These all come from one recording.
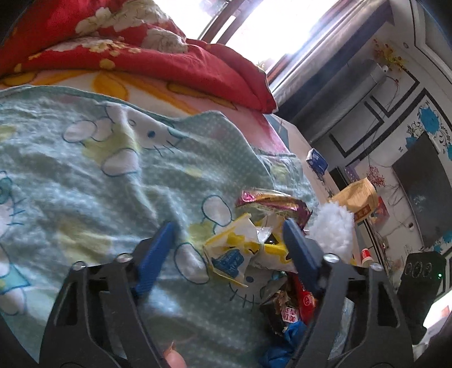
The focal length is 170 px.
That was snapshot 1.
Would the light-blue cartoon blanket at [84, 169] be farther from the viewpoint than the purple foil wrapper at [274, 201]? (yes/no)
no
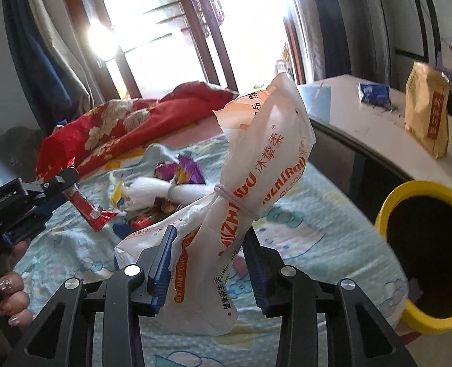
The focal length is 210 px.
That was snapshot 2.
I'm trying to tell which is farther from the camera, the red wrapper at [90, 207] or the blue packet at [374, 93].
the blue packet
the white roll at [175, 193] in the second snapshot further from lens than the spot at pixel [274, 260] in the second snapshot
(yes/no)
yes
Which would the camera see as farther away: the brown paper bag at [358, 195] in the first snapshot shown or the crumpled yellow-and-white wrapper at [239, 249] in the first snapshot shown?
the brown paper bag
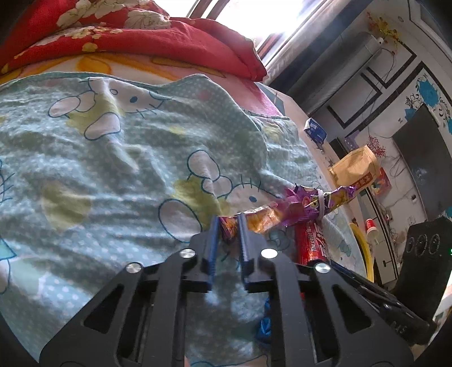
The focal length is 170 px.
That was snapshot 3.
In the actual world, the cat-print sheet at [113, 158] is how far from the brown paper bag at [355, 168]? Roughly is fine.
86 centimetres
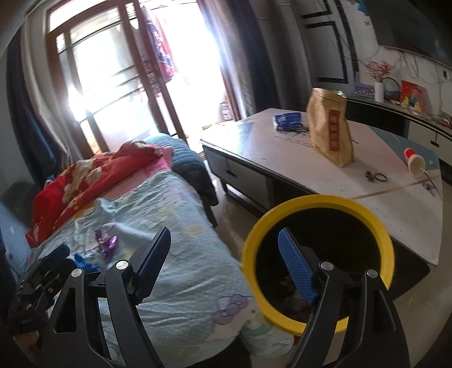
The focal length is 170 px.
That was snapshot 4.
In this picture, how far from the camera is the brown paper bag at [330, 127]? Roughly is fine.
45 centimetres
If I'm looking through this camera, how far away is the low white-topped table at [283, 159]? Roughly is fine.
64 centimetres
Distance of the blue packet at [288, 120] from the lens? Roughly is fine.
84 centimetres
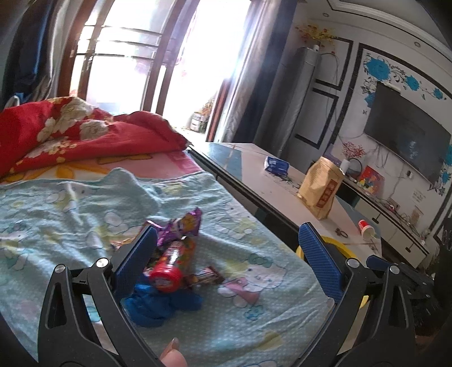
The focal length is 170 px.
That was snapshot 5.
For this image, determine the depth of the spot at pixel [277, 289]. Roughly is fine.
22 centimetres
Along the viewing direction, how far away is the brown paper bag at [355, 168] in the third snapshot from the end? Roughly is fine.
64 centimetres
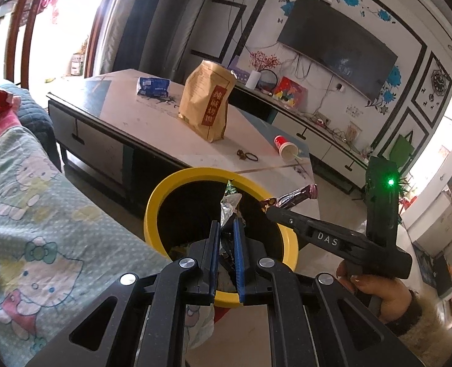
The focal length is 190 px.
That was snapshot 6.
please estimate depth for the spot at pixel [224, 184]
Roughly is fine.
40 centimetres
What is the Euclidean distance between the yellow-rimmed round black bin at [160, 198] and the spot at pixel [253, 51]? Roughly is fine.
207 centimetres
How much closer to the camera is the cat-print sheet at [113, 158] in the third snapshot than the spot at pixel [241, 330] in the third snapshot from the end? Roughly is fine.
6 centimetres
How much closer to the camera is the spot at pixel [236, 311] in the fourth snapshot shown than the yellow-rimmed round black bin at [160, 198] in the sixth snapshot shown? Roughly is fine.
13 centimetres
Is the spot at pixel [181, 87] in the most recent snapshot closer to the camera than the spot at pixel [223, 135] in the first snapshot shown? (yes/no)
no
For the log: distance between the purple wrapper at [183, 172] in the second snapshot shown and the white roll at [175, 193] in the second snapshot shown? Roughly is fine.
3 centimetres
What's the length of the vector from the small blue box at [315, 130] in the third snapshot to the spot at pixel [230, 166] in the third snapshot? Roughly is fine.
94 centimetres
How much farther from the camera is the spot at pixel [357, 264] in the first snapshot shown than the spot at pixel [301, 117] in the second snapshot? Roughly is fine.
54 centimetres
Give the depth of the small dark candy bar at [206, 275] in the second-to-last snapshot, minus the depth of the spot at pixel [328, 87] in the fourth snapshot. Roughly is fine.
-141 centimetres
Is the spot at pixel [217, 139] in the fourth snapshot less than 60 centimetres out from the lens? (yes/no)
no
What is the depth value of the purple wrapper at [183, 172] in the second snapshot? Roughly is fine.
25 centimetres
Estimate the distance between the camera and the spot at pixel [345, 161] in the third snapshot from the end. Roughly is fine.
49 centimetres
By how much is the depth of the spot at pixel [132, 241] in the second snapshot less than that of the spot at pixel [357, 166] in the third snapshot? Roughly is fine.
51 centimetres
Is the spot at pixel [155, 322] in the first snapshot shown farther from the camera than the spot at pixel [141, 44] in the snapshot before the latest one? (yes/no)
no
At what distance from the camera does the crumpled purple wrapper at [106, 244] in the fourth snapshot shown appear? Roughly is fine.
27 centimetres
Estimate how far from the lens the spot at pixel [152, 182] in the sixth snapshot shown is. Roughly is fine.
59 centimetres
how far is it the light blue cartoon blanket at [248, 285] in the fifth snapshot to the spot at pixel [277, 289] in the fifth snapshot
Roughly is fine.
5 centimetres
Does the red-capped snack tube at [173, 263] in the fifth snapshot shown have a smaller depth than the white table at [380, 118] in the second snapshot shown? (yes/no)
yes
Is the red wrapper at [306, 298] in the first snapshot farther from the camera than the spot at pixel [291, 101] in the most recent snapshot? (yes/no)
no
